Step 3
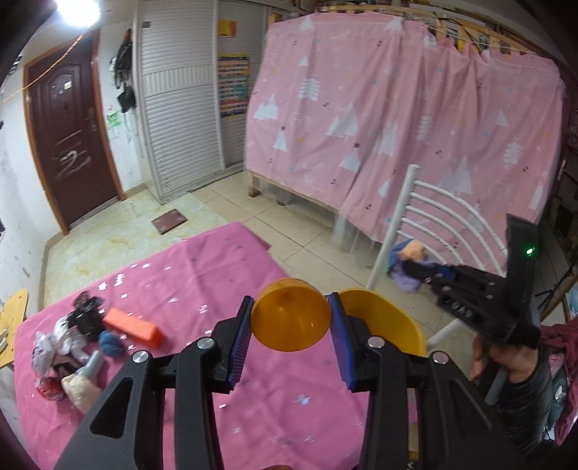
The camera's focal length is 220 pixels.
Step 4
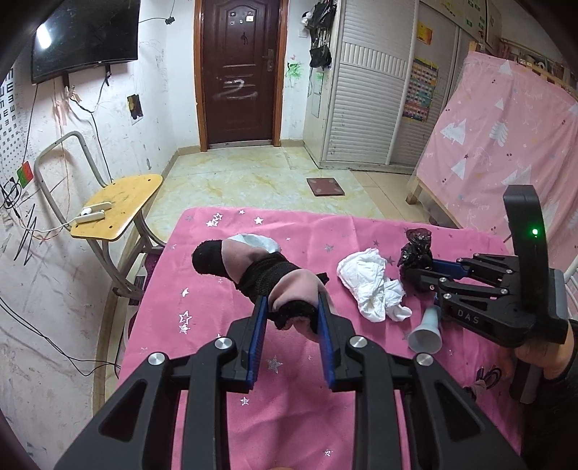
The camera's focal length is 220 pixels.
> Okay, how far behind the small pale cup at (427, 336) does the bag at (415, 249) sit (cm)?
5 cm
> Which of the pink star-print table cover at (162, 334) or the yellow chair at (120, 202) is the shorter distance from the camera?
the pink star-print table cover
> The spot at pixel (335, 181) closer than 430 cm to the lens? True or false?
true
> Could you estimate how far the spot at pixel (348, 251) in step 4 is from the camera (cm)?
25 cm
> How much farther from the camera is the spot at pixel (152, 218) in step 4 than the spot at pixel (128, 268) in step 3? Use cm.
110 cm
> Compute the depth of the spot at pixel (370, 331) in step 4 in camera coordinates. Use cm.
18 cm
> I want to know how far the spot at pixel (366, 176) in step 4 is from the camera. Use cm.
198 cm
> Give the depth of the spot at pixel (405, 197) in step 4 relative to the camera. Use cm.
180 cm
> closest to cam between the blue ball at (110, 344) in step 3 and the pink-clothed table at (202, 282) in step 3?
the blue ball
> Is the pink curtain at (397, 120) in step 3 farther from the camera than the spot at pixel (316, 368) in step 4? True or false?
true
